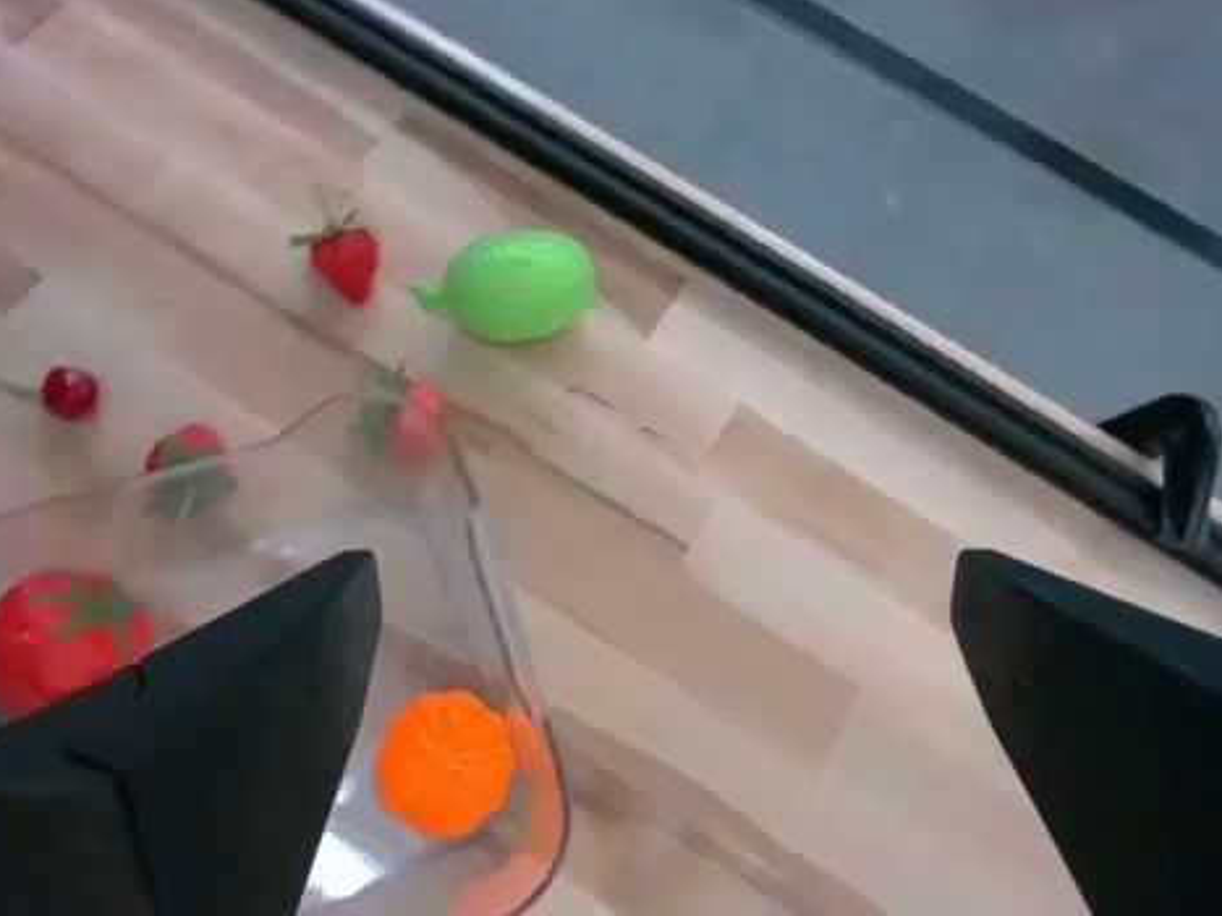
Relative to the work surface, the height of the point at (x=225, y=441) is 0 cm.
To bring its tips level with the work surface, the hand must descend 27 cm.
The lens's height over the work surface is 38 cm.
